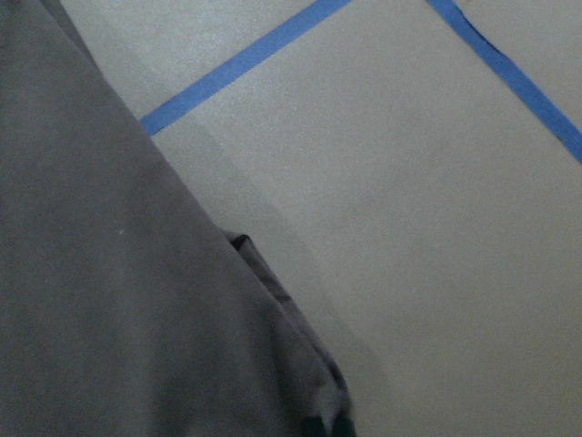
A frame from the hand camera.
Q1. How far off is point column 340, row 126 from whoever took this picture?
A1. 18.6 cm

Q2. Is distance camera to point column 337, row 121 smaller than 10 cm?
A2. no

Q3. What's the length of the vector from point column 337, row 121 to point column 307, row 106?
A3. 1.5 cm

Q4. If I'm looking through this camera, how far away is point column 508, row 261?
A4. 17.0 cm

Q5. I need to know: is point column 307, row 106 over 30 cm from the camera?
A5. no

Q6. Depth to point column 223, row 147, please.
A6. 18.6 cm

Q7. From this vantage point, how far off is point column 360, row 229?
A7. 17.6 cm

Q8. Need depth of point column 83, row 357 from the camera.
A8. 16.6 cm

